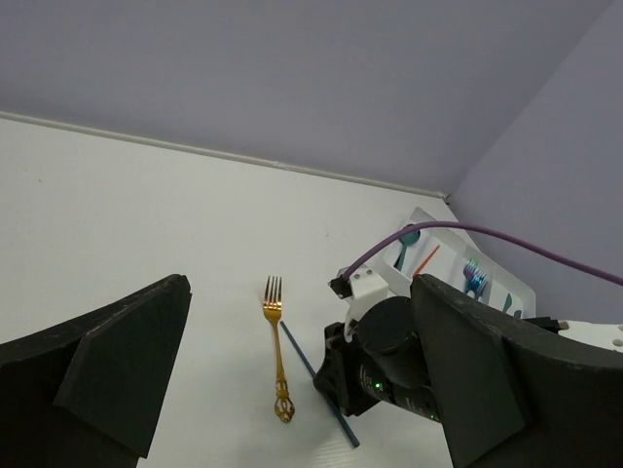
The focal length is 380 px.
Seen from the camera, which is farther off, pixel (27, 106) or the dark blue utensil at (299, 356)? pixel (27, 106)
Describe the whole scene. An ornate fork and a thin dark stick lie on a white surface, with a light-coloured tray of utensils further back on the right. Black gripper fingers frame the bottom of the view, and a dark robotic device with a purple cable partly blocks the right side. Plain greyish walls rise behind the surface.
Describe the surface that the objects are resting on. The objects are resting on a plain white, flat surface next to a wall.
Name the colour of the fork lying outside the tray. The fork is gold.
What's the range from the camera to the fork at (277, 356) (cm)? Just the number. 49.6
